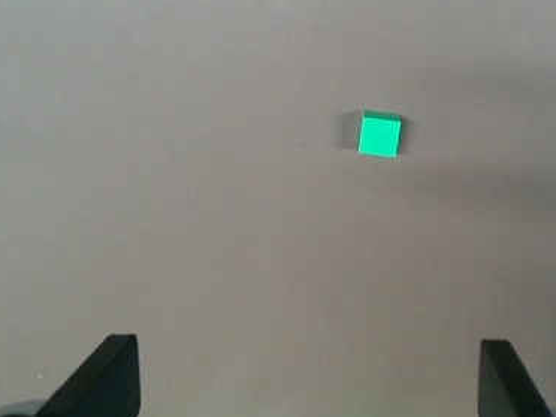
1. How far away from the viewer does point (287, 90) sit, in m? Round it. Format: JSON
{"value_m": 0.54}
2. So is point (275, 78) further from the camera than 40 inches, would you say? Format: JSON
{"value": false}
